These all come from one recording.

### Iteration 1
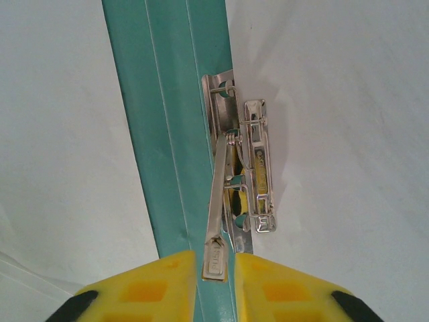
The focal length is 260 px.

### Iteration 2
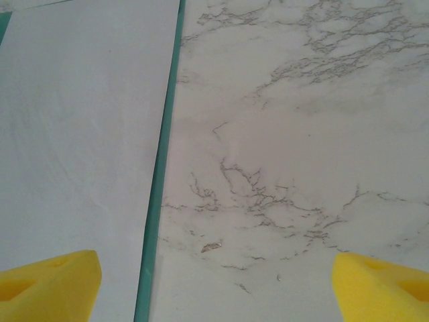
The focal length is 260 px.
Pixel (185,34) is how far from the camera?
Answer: Approx. 23.4 cm.
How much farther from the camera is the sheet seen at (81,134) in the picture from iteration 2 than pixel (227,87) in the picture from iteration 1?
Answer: 10.6 cm.
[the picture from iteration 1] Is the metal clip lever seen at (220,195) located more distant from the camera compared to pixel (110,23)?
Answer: No.
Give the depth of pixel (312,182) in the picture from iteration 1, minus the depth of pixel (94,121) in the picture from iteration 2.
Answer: -9.7 cm.
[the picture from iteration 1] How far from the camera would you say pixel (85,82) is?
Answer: Approx. 13.7 cm.
